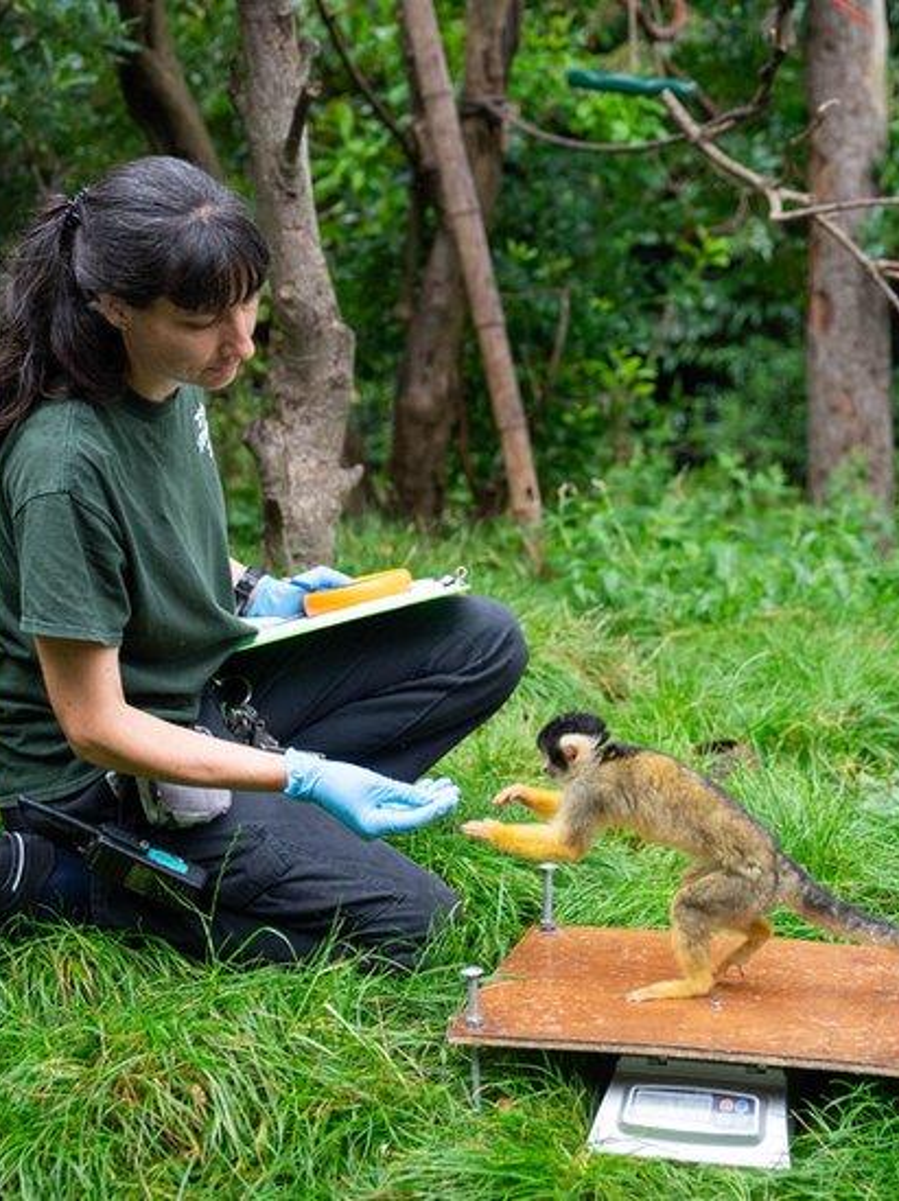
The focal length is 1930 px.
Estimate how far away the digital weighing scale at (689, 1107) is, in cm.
325.2
